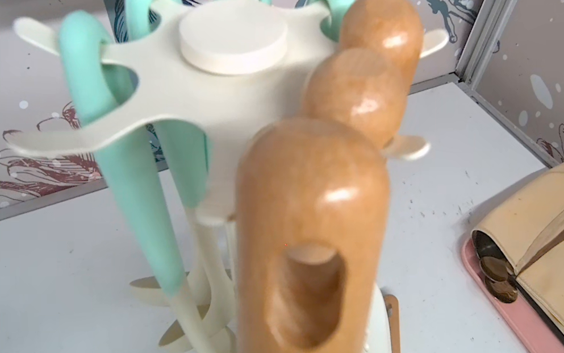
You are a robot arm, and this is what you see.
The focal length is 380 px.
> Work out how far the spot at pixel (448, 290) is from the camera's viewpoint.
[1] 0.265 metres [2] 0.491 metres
2
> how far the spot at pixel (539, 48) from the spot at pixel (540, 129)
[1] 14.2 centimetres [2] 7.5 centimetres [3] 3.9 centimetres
1
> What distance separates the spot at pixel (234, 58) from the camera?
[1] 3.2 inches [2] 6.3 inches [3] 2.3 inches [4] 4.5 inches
1
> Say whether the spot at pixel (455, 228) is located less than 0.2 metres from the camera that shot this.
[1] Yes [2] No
2
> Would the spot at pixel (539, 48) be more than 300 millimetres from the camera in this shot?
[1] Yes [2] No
1
